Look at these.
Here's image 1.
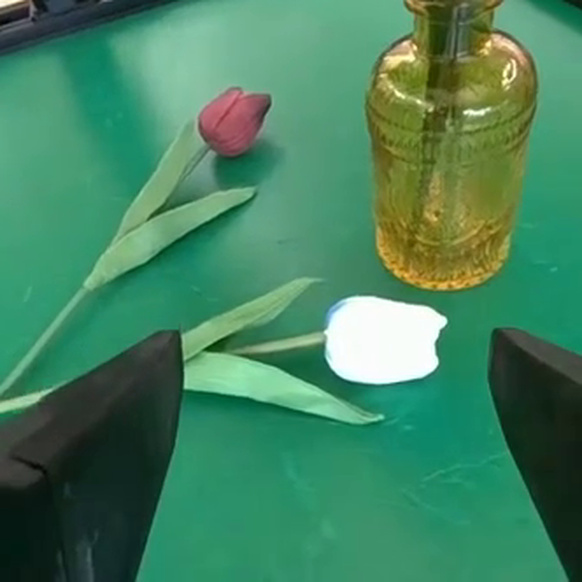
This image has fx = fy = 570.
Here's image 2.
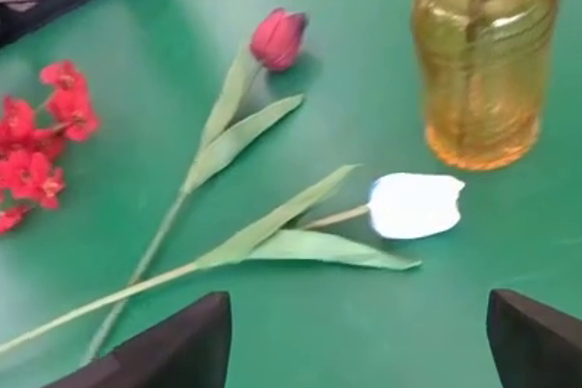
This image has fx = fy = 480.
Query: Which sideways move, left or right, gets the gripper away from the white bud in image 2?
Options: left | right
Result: left
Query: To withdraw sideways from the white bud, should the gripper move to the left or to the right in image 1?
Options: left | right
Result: left
